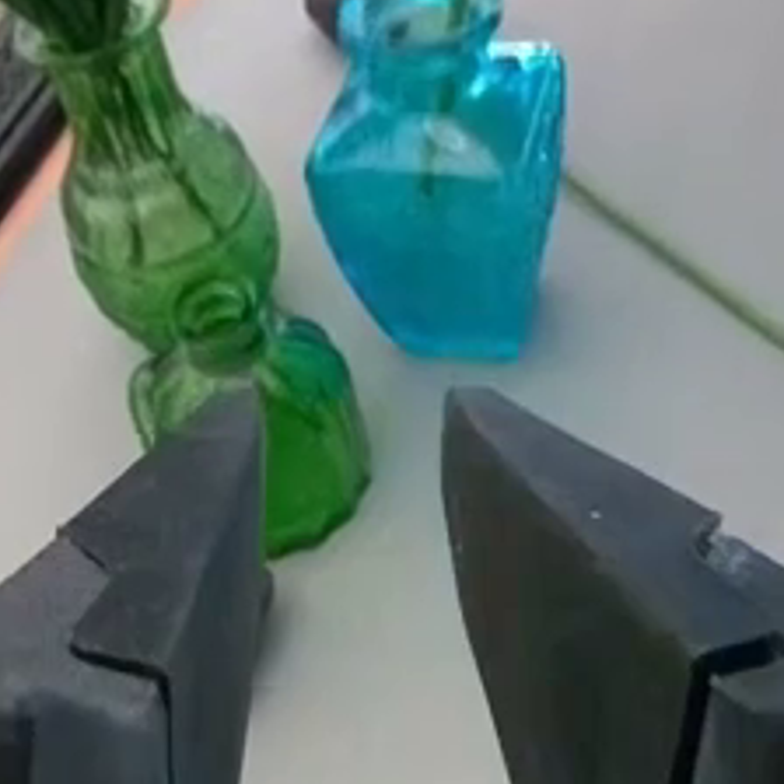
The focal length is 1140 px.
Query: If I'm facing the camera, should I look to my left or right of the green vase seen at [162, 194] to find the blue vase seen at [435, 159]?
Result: left
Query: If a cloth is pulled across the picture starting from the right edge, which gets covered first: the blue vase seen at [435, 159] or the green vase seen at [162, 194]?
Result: the blue vase
